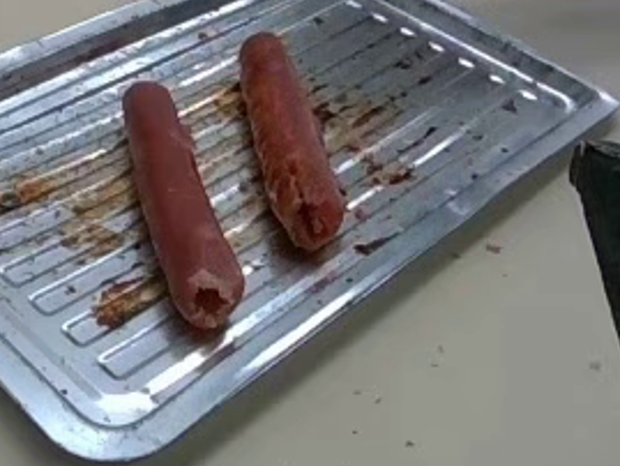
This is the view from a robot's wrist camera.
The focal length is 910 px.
> Is the surface at [245, 462] more remote from the camera than the surface at [144, 63]? Write 1 for yes and 0 for no.
0
> distance camera the surface at [512, 215]
271 mm.
> If I'm looking through this camera, how far away is the surface at [399, 310]?
237 mm.
> Which one is closer to the lens, the surface at [291, 204] or the surface at [183, 54], in this image?
The surface at [291, 204].
> Quick one: depth of the surface at [268, 121]?
271 mm.
